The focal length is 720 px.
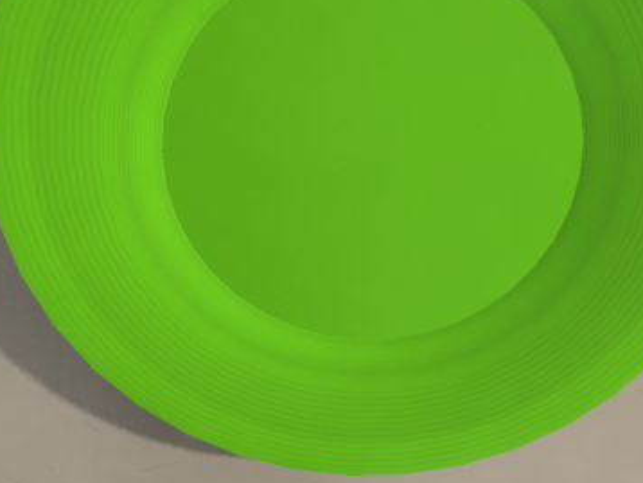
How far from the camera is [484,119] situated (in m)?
0.19

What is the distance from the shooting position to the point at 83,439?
25.3cm

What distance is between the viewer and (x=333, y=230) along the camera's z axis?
0.689 feet

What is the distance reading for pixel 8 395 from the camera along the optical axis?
0.24m

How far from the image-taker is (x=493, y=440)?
0.23 m

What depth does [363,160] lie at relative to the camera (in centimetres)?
20.0

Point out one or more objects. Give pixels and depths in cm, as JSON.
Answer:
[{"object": "plate", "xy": [374, 106], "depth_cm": 19.3}]

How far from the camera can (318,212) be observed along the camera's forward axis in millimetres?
208

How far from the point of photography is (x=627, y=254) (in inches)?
8.01

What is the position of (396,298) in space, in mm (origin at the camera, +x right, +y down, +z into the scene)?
(23, 17, 220)

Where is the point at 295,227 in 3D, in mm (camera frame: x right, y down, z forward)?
(-7, -4, 210)
